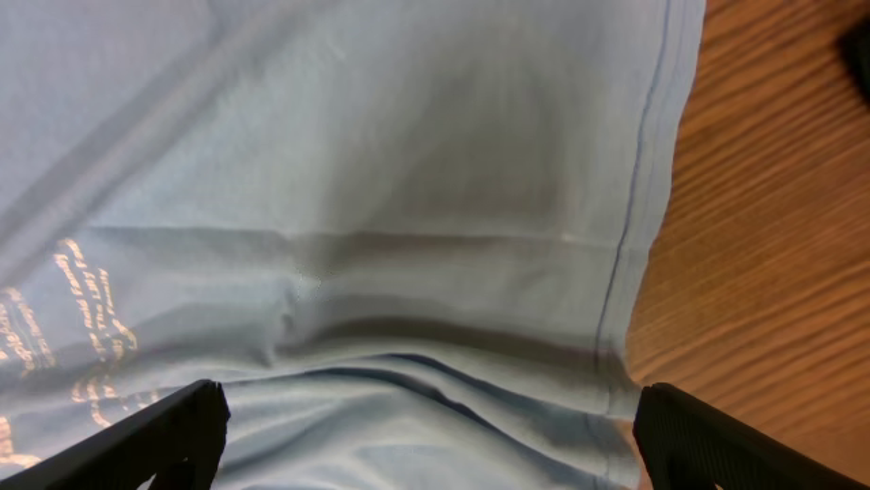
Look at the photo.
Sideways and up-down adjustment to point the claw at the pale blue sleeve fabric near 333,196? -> The planar move that aligns the end effector with the pale blue sleeve fabric near 333,196 is 4.3 centimetres left and 1.0 centimetres up.
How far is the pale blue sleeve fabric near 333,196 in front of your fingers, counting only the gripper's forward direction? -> The forward offset of the pale blue sleeve fabric near 333,196 from the gripper's fingertips along the gripper's pointing direction is 11.1 centimetres.
